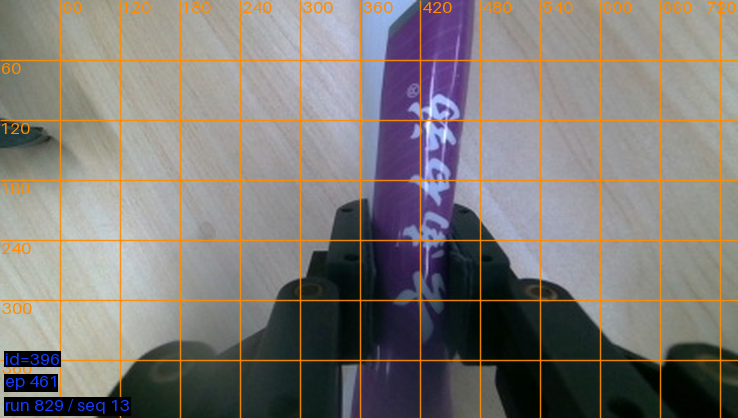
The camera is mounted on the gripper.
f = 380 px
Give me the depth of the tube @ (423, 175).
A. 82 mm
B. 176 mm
A. 82 mm
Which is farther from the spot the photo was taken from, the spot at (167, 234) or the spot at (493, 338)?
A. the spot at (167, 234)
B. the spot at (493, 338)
A. the spot at (167, 234)
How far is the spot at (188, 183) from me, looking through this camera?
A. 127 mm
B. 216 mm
A. 127 mm
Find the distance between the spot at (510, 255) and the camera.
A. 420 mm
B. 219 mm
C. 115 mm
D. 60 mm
C. 115 mm
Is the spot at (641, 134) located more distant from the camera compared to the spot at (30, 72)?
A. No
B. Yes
A. No
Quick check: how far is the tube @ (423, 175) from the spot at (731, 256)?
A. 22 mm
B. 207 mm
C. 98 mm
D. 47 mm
C. 98 mm
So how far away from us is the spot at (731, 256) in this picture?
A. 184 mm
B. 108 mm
B. 108 mm
